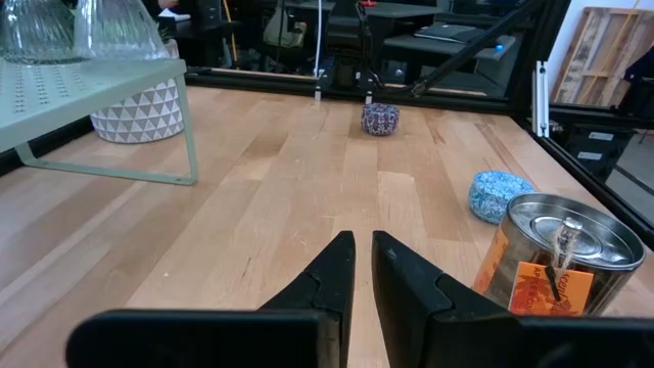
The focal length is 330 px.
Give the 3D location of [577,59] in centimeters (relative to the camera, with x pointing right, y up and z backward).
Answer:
(249.0, 128.3, -328.7)

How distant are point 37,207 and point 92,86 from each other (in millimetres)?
188

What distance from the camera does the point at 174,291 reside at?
261 millimetres

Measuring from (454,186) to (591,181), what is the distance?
207 millimetres

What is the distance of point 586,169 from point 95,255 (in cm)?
62.7

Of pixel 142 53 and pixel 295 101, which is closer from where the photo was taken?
pixel 142 53

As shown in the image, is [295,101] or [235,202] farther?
[295,101]

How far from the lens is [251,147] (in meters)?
0.493

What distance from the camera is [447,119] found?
0.664 meters

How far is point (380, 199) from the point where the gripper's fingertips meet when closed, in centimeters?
28.8

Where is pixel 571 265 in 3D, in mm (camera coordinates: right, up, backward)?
(144, -46, -195)

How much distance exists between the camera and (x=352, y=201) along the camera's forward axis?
38.5 cm

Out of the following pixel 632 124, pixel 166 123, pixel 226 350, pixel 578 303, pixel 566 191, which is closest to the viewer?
pixel 226 350

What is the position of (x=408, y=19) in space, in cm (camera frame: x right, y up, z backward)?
(29.3, 62.8, -123.3)

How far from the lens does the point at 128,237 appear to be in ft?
1.018

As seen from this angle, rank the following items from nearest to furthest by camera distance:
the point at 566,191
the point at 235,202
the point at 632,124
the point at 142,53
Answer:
the point at 142,53 < the point at 235,202 < the point at 566,191 < the point at 632,124

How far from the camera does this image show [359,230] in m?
0.341

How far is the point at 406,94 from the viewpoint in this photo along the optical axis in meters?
0.720

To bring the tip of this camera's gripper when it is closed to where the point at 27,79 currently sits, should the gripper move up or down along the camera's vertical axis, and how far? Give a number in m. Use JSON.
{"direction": "up", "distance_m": 0.101}

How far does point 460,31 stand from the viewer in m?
1.306

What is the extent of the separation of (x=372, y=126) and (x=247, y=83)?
35.3 centimetres

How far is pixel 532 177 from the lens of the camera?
47.1cm

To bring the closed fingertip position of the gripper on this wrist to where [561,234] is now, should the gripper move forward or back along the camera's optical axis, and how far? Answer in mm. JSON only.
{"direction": "forward", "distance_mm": 99}

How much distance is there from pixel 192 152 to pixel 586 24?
4140mm

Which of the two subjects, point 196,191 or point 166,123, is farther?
point 166,123

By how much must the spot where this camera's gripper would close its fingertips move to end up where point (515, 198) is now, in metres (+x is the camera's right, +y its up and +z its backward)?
(0.122, 0.011, -0.125)

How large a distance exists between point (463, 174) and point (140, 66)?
0.407 m
